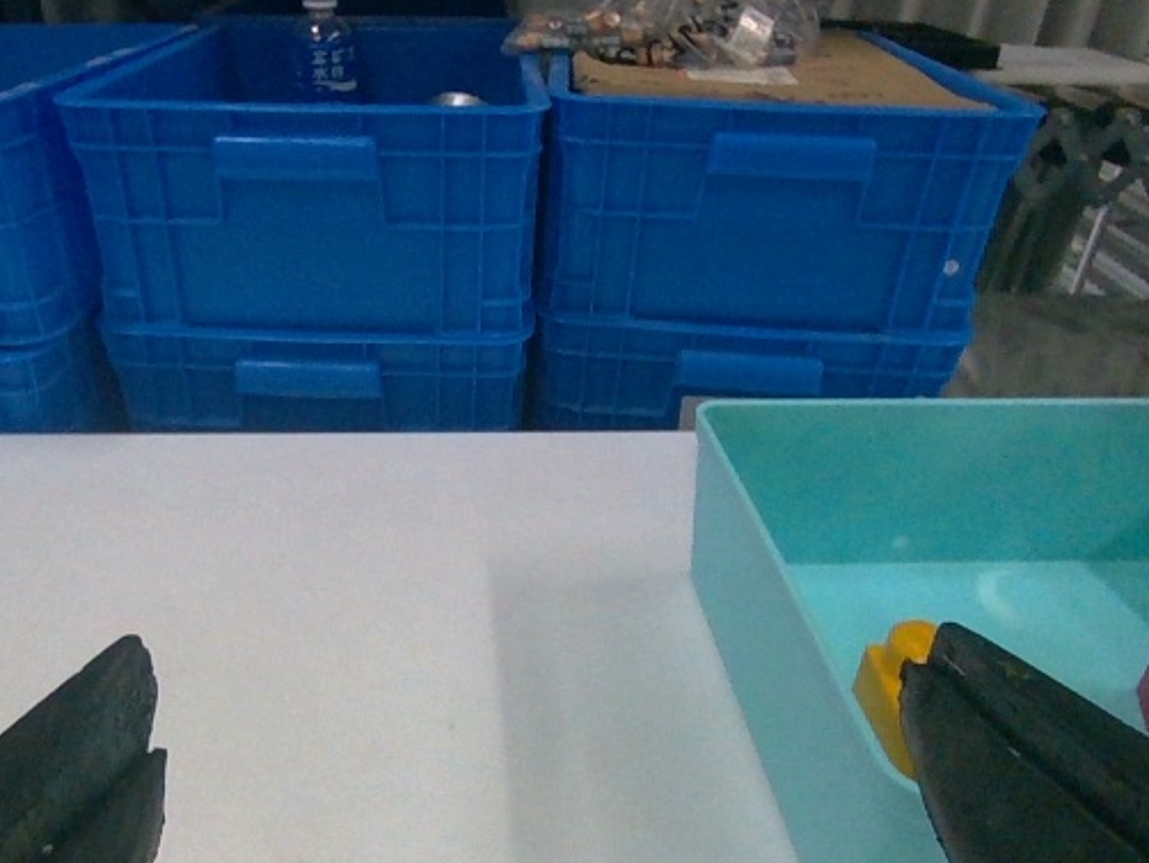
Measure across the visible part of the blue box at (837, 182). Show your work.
True size: about 30.7 cm
Opposite edges: (551, 171), (1003, 189)
Size in pixels = sqrt((1003 - 551)^2 + (189 - 171)^2) = 452 px
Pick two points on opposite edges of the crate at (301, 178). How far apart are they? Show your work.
True size: about 29.4 cm
Opposite edges: (85, 178), (536, 178)
Size in pixels = 536 - 85 = 451 px
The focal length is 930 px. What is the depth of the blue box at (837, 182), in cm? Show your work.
Distance = focal length * true size / size in pixels = 930 * 30.7 / 452 = 63.2 cm
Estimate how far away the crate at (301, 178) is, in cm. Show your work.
Distance = focal length * true size / size in pixels = 930 * 29.4 / 451 = 60.6 cm
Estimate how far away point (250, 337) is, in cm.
65.4
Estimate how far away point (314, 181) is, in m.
0.60
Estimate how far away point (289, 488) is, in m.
0.58
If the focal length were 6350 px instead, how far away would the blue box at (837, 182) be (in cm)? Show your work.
Distance = focal length * true size / size in pixels = 6350 * 30.7 / 452 = 431.3 cm
